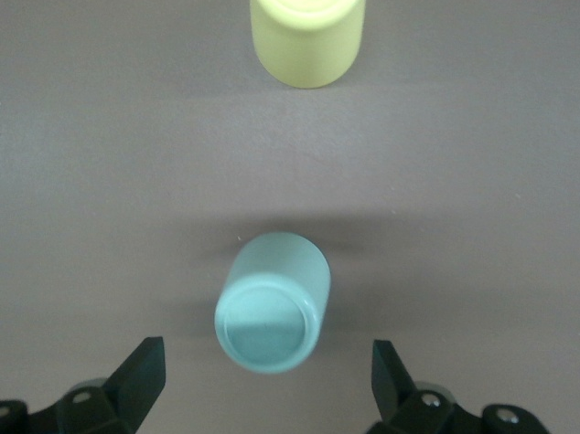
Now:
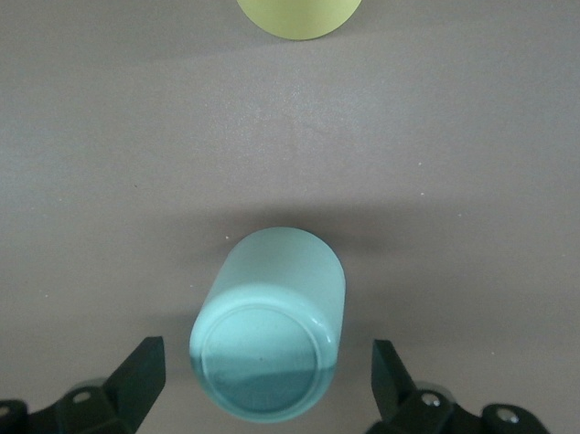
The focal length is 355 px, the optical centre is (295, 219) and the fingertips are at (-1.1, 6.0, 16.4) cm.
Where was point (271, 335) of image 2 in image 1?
[273, 309]
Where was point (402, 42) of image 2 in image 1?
[385, 94]
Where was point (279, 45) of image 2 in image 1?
[288, 91]
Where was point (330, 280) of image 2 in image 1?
[318, 274]
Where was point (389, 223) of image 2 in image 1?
[367, 233]
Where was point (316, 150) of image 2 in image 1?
[312, 173]
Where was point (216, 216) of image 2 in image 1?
[230, 221]
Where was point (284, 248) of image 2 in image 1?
[284, 247]
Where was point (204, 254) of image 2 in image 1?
[220, 250]
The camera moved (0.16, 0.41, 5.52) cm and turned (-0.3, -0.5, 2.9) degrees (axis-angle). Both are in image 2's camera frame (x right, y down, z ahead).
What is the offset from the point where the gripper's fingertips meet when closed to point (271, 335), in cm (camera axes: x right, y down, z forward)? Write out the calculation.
Match in image 1: (273, 309)
Lens distortion: small
Without the rotation = (273, 309) rotated by (0.3, 0.5, -2.9) degrees = (281, 308)
Parallax in y = 308 - 335 = -27 px
Pixels from centre = 308 - 219 = 89 px
Depth = (focal length × move down - pixels from centre × move ahead) / parallax = (355 × 0.41 - 89 × 5.52) / (-27) = (145.55 - 491.28) / (-27) = -345.73 / (-27) = 12.8 cm
Right of the camera = (x - centre x) × depth / focal length = (271 - 295) × 12.8 / 355 = -0.9 cm
Down from the camera = (y - centre y) × depth / focal length = (335 - 219) × 12.8 / 355 = 4.2 cm
Offset = (right, down, depth) - fingertips = (-0.9, 4.2, 12.8) - (-1.1, 6.0, 16.4) = (0.2, -1.8, -3.6) cm
Between the fingers? no
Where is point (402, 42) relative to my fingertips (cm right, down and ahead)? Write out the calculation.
Match in image 1: (385, 94)
Lens distortion: small
Without the rotation = (385, 94) rotated by (0.3, 0.5, -2.9) degrees = (382, 87)
Parallax in y = 87 - 42 = 45 px
Pixels from centre = 87 - 219 = -132 px
Depth = (focal length × move down - pixels from centre × move ahead) / parallax = (355 × 0.41 - (-132) × 5.52) / 45 = (145.55 - (-728.64)) / 45 = 874.19 / 45 = 19.4 cm
Right of the camera ≈ 6.0 cm
Down from the camera ≈ -9.8 cm
Offset = (right, down, depth) - fingertips = (6.0, -9.8, 19.4) - (-1.1, 6.0, 16.4) = (7.1, -15.8, 3.0) cm
Between the fingers? no
